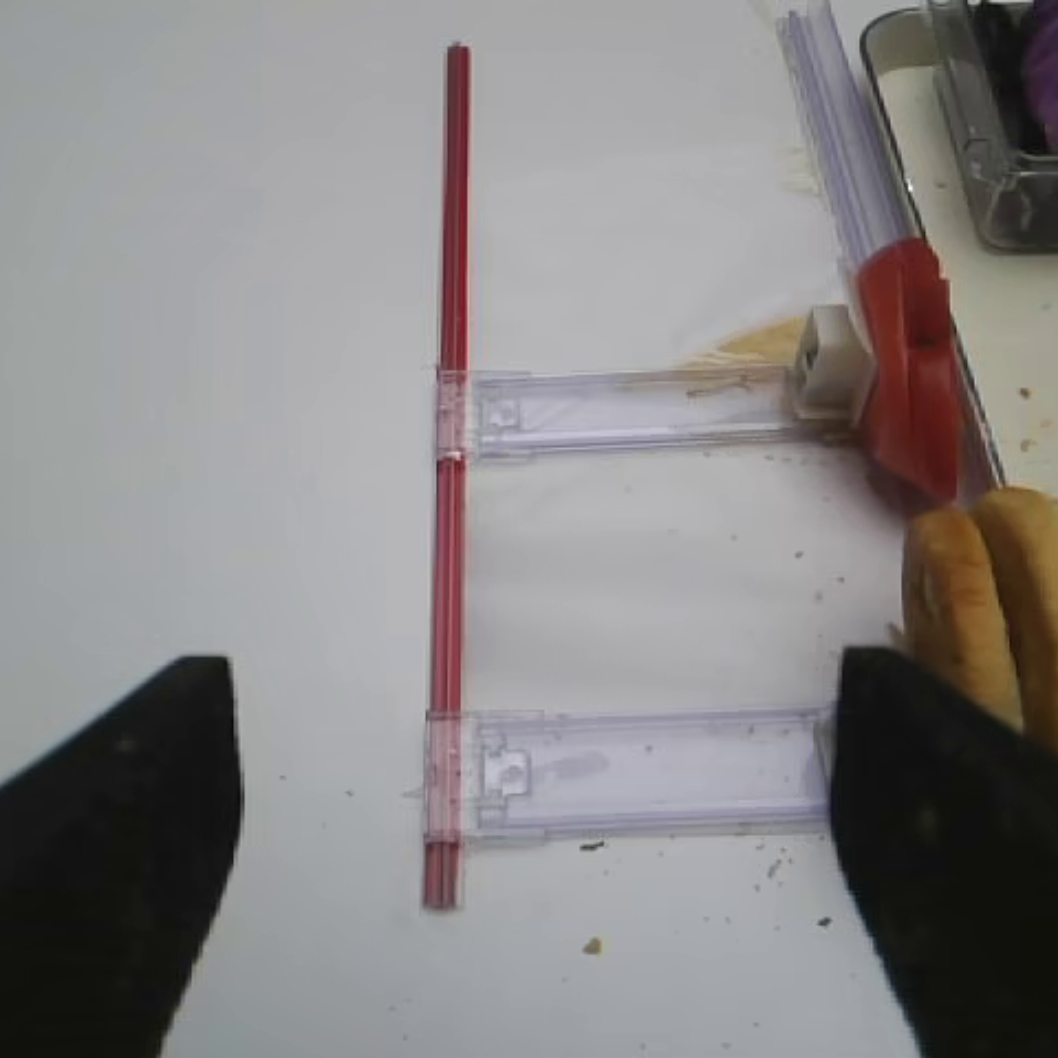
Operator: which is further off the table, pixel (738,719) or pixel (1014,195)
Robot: Pixel (1014,195).
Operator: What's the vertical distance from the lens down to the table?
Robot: About 32.7 cm.
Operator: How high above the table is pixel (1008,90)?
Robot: About 3.6 cm.
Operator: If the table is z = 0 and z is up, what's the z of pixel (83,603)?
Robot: About 0.0 cm.
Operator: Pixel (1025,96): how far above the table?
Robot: About 3.4 cm.
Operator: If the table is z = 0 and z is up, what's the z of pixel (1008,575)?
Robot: About 8.8 cm.
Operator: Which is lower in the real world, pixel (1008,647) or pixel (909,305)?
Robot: Pixel (909,305).
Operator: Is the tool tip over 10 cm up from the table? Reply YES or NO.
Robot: YES.
